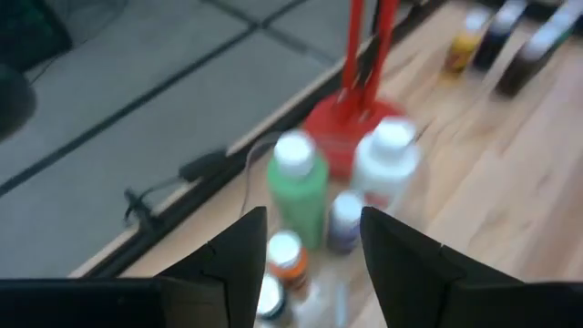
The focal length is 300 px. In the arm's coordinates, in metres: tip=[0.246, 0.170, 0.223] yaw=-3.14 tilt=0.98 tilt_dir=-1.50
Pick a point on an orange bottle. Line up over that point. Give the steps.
Orange bottle: at (286, 251)
Spot straight below the gripper: (327, 322)
Offset right in the picture ≈ -0.030 m
Offset up in the picture ≈ 0.037 m
Picture right, in the arm's axes = (cos(yaw), sin(yaw)) = (cos(-3.14), sin(-3.14)) = (-1.000, -0.002)
Picture up, in the arm's axes = (-sin(yaw), cos(yaw)) = (0.002, -1.000)
Move = offset right × picture right + offset up × picture up = -0.030 × (-1.000, -0.002) + 0.037 × (0.002, -1.000) = (0.030, -0.037) m
Goal = tip + move = (0.246, 0.170) + (0.030, -0.037) = (0.276, 0.133) m
Length of the move = √(0.030² + (-0.037)²) = 0.048 m
Lined up already (within 0.02 m)? 0.048 ≥ 0.02, so no
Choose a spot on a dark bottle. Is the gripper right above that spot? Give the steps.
Dark bottle: at (529, 62)
Spot straight below the gripper: (327, 322)
Offset right in the picture ≈ 0.292 m
Offset up in the picture ≈ 0.296 m
Picture right, in the arm's axes = (cos(yaw), sin(yaw)) = (cos(-3.14), sin(-3.14)) = (-1.000, -0.002)
Picture up, in the arm's axes = (-sin(yaw), cos(yaw)) = (0.002, -1.000)
Move = offset right × picture right + offset up × picture up = 0.292 × (-1.000, -0.002) + 0.296 × (0.002, -1.000) = (-0.291, -0.297) m
Goal = tip + move = (0.246, 0.170) + (-0.291, -0.297) = (-0.045, -0.127) m
Length of the move = √((-0.291)² + (-0.297)²) = 0.416 m
Lined up (within 0.02 m)? 0.416 ≥ 0.02, so no
